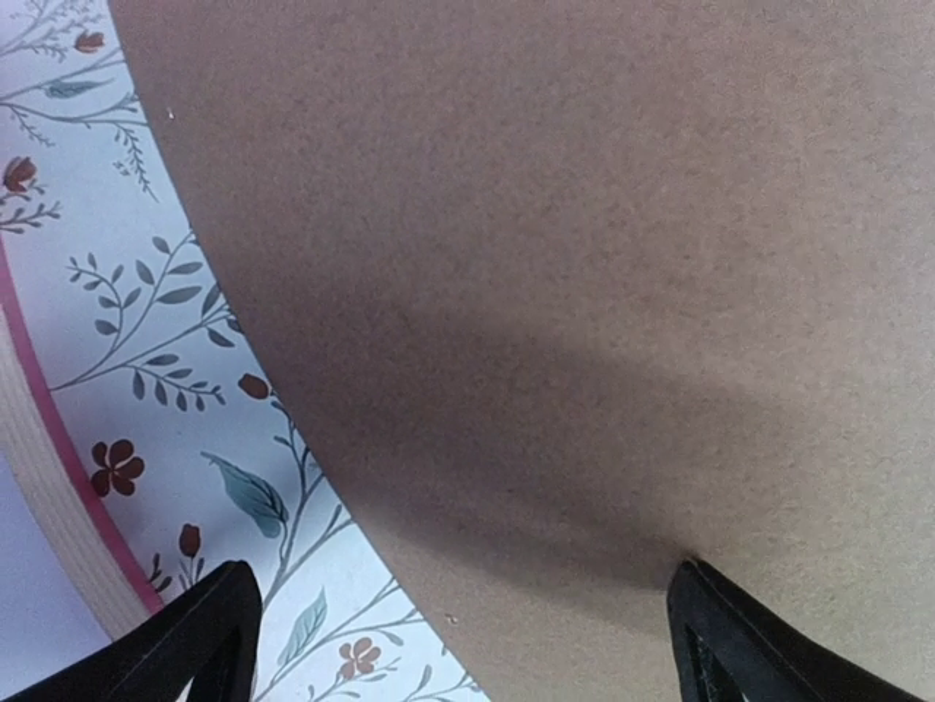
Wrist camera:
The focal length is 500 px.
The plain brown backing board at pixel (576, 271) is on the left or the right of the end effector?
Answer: Should be right.
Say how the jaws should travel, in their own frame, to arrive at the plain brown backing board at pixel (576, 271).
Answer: The gripper should go 0.7 inches to the right, 2.5 inches up and 0.5 inches forward.
